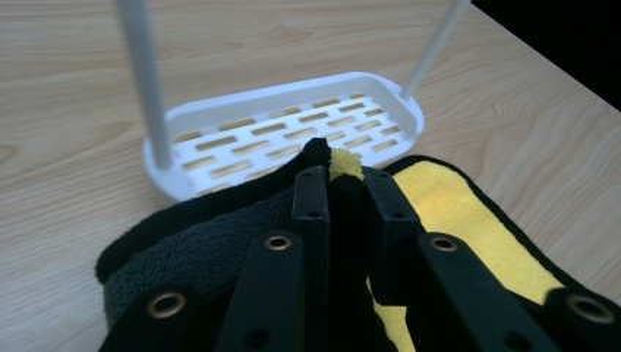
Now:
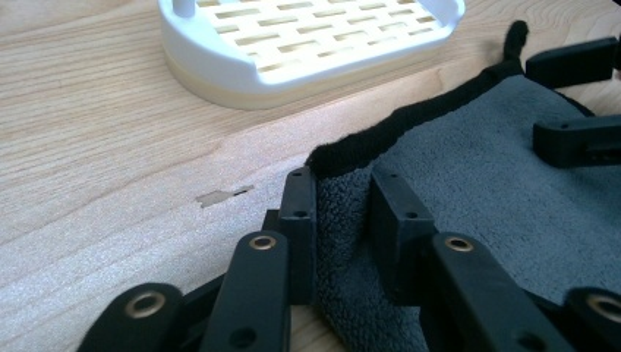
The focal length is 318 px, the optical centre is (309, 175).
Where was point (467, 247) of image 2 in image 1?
on the gripper
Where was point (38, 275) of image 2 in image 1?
out of view
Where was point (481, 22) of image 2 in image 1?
[449, 120]
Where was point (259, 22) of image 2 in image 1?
[234, 151]
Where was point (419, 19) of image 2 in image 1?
[384, 131]
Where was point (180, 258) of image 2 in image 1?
out of view
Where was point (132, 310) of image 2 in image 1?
on the gripper
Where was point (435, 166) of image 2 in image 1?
hidden
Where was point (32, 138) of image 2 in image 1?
[29, 277]
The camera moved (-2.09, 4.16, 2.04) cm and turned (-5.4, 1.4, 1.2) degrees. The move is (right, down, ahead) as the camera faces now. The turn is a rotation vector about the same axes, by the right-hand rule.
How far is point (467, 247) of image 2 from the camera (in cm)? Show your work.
In image 1: it moves with the camera, so can't triangulate
Depth by eye: about 6.6 cm
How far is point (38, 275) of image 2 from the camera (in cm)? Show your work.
In image 1: out of view, so can't triangulate
Depth by eye: about 8.2 cm
